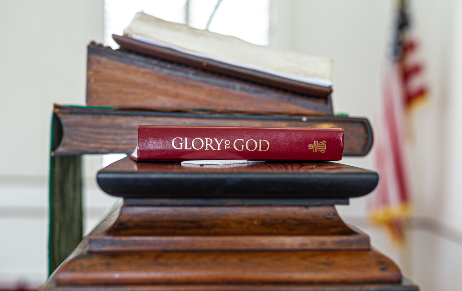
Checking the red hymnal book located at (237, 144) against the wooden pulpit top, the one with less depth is the wooden pulpit top.
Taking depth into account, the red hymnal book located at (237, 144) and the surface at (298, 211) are 4in apart.
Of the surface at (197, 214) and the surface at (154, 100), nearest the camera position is the surface at (197, 214).
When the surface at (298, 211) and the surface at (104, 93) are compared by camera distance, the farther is the surface at (104, 93).
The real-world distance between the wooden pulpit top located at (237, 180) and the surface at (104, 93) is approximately 14in.
